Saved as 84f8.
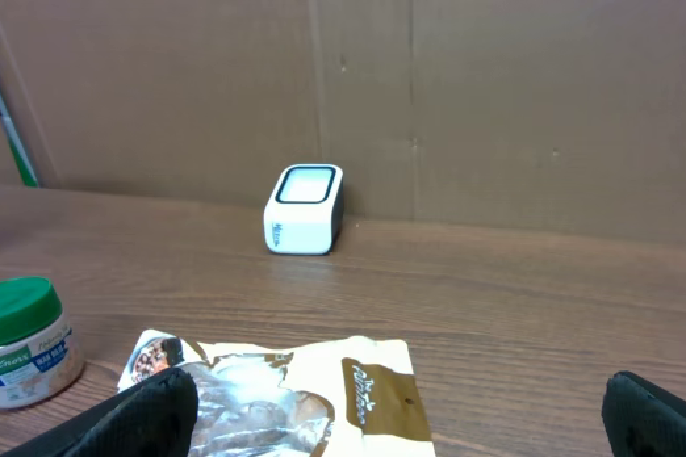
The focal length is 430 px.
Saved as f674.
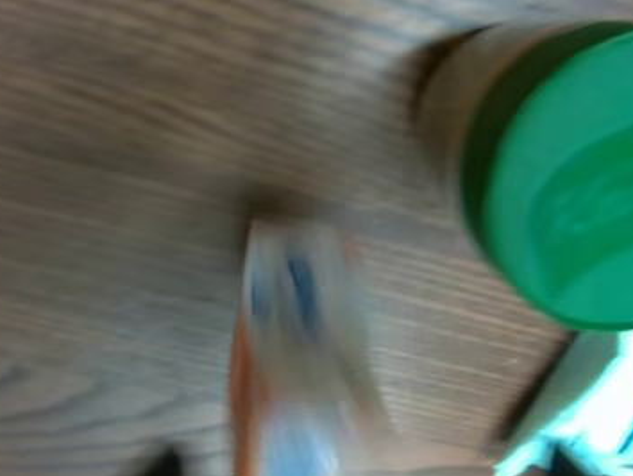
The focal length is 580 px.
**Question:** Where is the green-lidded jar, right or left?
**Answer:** right

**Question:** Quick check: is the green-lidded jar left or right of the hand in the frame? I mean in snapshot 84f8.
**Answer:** left

